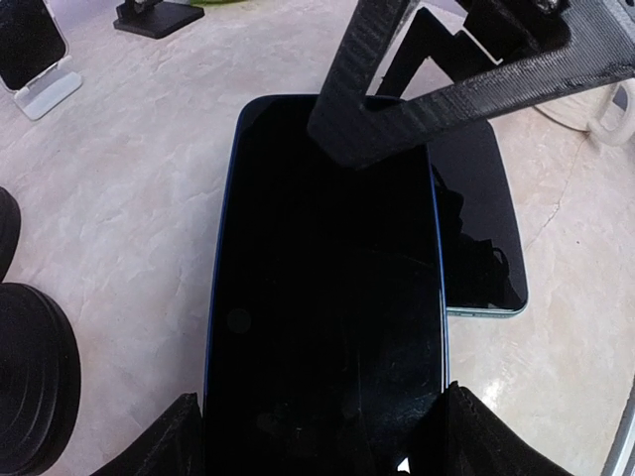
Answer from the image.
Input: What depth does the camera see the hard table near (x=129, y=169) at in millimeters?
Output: 208 mm
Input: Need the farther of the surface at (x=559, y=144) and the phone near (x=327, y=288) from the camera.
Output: The surface at (x=559, y=144)
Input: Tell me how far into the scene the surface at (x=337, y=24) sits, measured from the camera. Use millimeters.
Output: 316 mm
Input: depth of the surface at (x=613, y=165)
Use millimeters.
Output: 228 mm
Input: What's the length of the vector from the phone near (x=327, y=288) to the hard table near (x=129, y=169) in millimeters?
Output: 178 mm
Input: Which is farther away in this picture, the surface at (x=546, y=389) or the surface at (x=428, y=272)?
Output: The surface at (x=546, y=389)
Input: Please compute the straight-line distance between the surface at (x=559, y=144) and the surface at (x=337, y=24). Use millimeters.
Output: 243 mm
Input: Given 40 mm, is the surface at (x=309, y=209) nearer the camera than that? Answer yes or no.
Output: No
